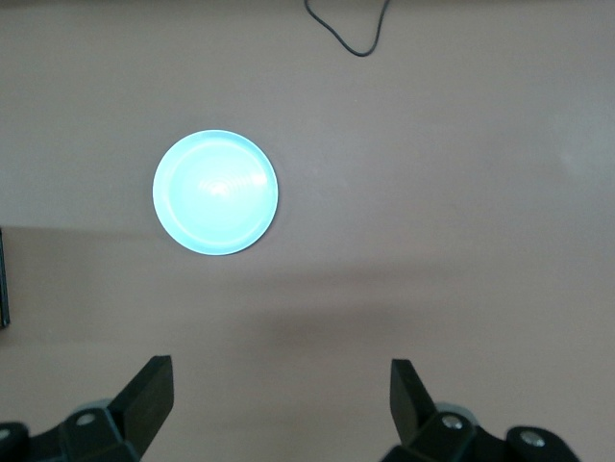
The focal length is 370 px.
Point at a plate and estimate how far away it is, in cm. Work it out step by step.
Position in the image: (214, 180)
Edges: (153, 192), (277, 192)
Size in the image = 277 - 153 = 124 px
Physical size ≈ 18.5 cm
Depth = focal length * physical size / size in the image = 370 * 18.5 / 124 = 55.2 cm
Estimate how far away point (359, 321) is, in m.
0.587
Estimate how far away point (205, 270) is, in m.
0.579
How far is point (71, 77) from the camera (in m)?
0.556
